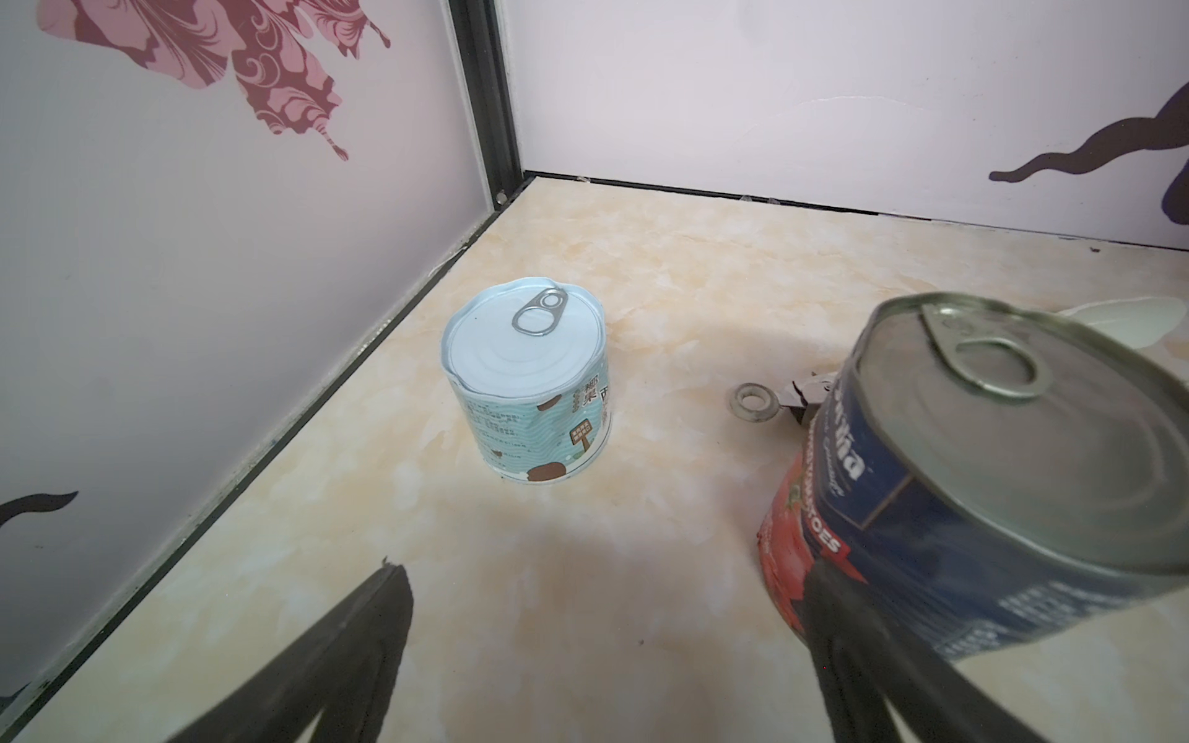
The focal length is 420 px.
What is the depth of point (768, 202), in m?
0.419
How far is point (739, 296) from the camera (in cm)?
29.5
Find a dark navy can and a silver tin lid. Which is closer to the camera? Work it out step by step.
Dark navy can: pixel (988, 478), depth ≈ 8.8 cm
Silver tin lid: pixel (526, 336), depth ≈ 18.6 cm
Compare the depths: 8.8 < 18.6
Closer to the camera: dark navy can
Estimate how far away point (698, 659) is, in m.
0.154
